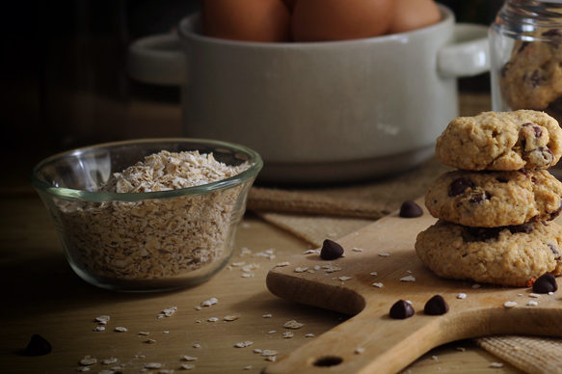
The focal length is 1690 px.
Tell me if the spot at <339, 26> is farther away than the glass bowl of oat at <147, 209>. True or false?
true

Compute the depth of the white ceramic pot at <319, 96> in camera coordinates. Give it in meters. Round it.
Roughly 0.86m from the viewpoint.

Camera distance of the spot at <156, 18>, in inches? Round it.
41in.

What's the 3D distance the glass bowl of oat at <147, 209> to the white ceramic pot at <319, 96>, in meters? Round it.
Somewhere around 0.15m.

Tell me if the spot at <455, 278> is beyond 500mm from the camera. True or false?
true

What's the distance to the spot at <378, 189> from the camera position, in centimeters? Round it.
Somewhere near 88cm.

